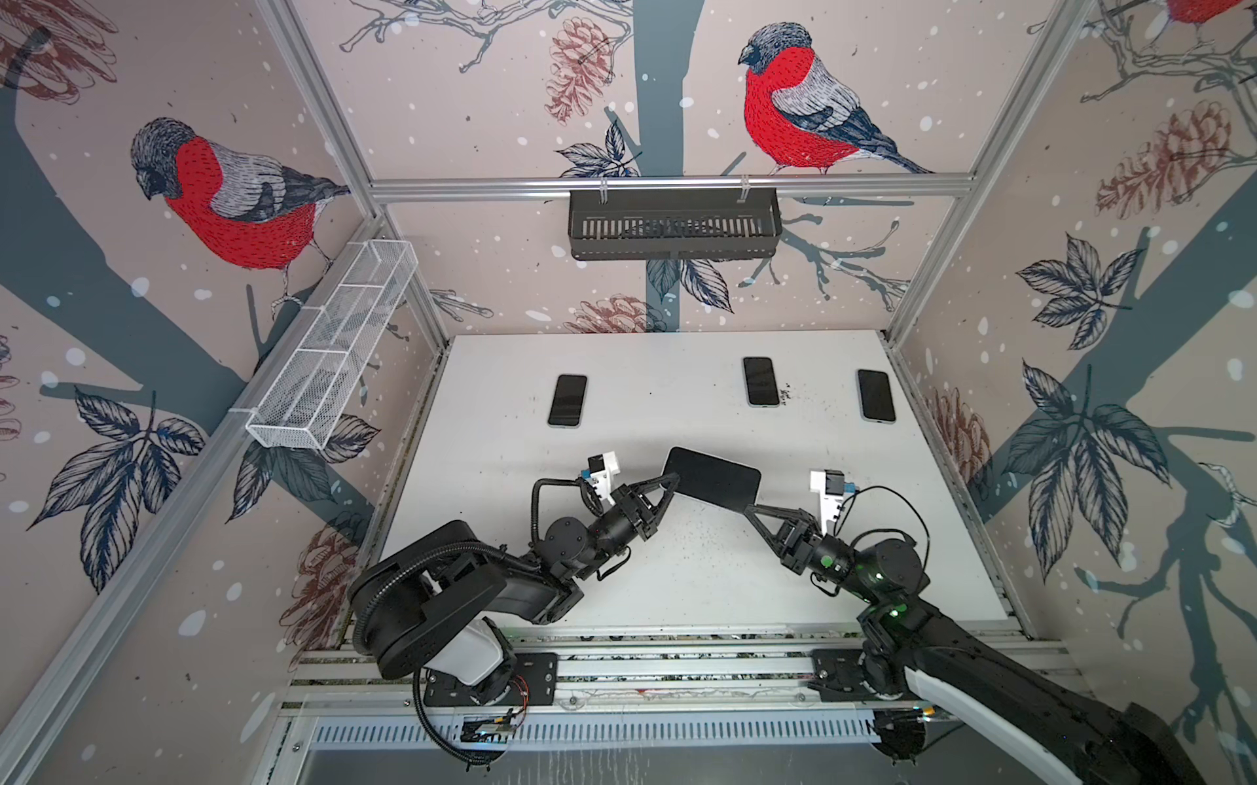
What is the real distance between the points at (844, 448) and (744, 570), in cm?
37.3
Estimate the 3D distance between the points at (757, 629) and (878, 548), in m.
0.32
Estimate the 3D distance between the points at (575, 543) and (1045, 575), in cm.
80.1
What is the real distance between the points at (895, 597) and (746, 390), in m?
0.59
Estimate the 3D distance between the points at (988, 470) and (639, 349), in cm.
80.5
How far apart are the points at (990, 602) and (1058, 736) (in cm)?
41.3
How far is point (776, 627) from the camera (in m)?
0.82
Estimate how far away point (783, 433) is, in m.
1.07
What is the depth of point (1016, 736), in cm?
51.8
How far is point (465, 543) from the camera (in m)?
0.52
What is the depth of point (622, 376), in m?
1.16
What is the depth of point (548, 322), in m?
1.27
